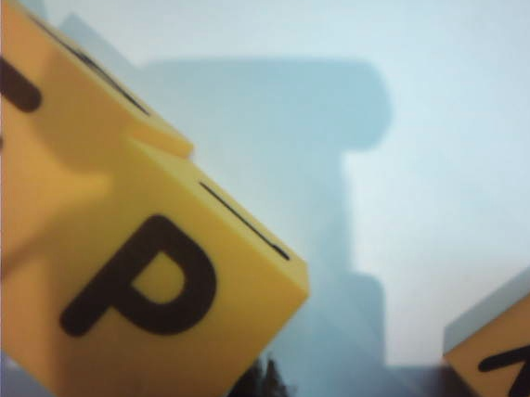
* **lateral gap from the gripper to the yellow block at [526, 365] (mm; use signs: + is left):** -65
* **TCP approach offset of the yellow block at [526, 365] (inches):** 0.4
